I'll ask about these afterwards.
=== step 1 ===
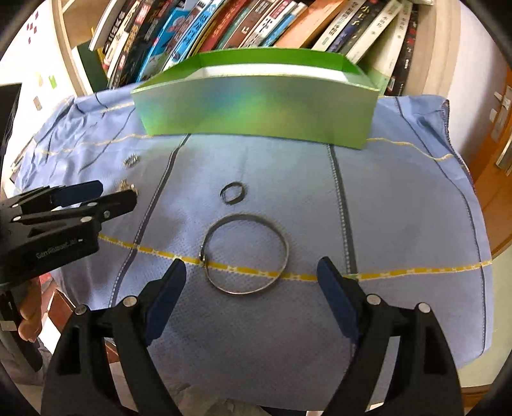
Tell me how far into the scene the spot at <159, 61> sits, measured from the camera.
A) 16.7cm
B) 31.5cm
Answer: B) 31.5cm
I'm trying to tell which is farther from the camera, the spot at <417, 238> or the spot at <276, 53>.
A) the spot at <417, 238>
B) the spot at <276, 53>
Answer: B) the spot at <276, 53>
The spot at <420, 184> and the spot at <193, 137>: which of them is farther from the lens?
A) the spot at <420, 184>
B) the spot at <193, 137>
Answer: B) the spot at <193, 137>
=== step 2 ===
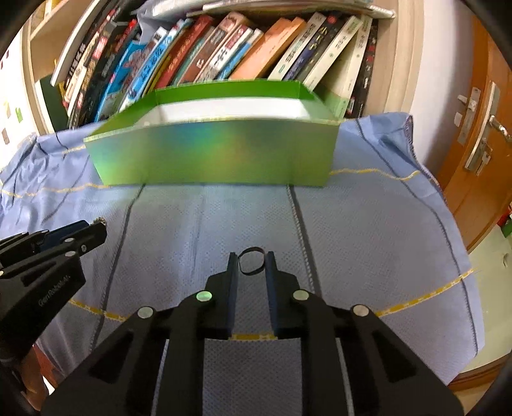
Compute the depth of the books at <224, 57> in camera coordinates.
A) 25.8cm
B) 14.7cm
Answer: A) 25.8cm
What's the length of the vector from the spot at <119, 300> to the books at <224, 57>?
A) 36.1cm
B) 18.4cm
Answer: A) 36.1cm
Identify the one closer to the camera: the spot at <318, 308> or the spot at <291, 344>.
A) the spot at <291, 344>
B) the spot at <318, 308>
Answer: B) the spot at <318, 308>
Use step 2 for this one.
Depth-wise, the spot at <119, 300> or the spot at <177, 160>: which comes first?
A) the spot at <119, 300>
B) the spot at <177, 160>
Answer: A) the spot at <119, 300>
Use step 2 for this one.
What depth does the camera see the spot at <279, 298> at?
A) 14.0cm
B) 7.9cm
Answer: B) 7.9cm
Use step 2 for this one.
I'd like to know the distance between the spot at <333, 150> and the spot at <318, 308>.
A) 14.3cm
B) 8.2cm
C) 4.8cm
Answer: A) 14.3cm
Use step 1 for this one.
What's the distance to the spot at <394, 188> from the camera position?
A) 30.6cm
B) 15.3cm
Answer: B) 15.3cm
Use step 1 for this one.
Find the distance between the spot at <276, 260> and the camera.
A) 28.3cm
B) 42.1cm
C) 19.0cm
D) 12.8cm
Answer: D) 12.8cm
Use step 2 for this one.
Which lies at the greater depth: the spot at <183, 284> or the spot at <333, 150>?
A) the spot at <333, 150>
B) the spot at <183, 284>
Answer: A) the spot at <333, 150>
